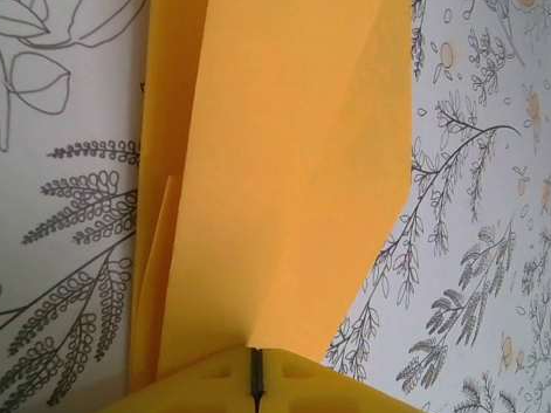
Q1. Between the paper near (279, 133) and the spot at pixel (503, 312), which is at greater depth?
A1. spot at pixel (503, 312)

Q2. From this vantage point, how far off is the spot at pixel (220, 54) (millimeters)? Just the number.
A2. 88

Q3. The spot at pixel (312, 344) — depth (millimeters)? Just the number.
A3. 114

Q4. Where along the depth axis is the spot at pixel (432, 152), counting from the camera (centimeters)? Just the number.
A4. 15.6

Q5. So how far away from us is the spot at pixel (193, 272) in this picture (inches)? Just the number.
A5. 3.4

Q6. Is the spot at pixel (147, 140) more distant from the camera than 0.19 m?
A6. nope

